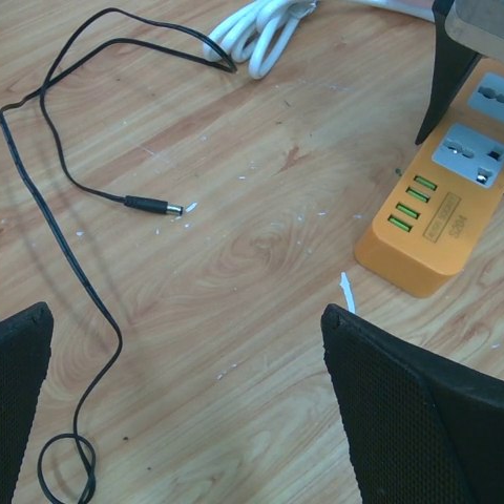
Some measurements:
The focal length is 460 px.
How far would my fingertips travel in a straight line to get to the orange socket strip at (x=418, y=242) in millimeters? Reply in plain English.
144 mm.
